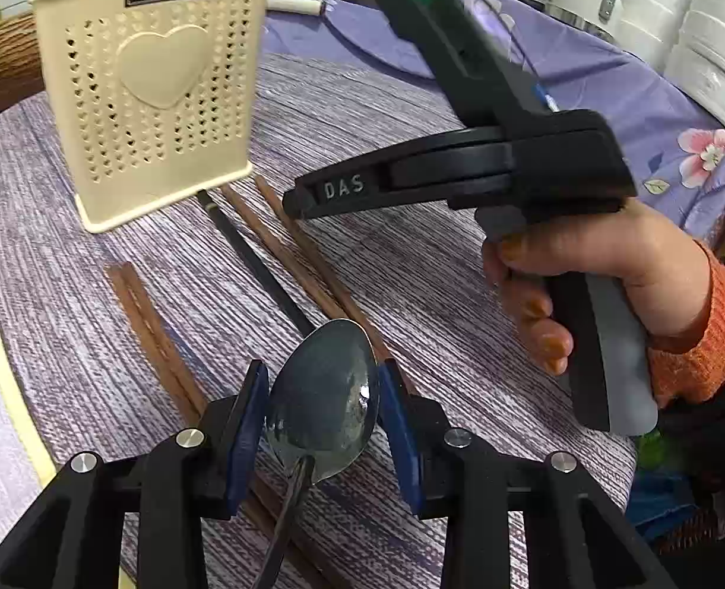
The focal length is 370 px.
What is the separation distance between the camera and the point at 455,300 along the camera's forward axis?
8.34 inches

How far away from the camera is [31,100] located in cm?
29.4

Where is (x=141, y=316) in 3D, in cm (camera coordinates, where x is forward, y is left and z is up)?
(15.6, 10.8, -1.2)

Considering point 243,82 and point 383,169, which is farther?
point 243,82

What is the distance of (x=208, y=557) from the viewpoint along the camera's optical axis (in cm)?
10.0

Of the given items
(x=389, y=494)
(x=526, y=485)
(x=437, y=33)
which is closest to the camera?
(x=526, y=485)

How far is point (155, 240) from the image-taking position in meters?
0.194

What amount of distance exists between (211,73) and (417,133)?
9.64 inches

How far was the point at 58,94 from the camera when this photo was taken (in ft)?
0.371

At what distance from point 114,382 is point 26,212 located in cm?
17.6

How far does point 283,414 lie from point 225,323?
0.075m

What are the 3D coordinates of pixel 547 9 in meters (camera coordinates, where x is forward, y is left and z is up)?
(0.525, -0.419, 0.588)

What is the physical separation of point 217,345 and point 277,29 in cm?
77.0

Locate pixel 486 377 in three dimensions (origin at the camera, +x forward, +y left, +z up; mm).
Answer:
(180, -65, -44)

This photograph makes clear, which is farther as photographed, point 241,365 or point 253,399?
point 241,365

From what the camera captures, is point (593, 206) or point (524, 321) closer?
point (593, 206)

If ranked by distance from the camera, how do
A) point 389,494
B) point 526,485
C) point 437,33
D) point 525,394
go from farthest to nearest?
point 525,394
point 389,494
point 437,33
point 526,485

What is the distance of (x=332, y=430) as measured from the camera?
0.110 metres

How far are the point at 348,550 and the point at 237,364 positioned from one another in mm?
95

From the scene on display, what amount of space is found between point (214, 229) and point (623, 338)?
222mm

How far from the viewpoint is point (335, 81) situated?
43.9cm

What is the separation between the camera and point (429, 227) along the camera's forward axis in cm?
25.4

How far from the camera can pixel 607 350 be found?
0.119 m
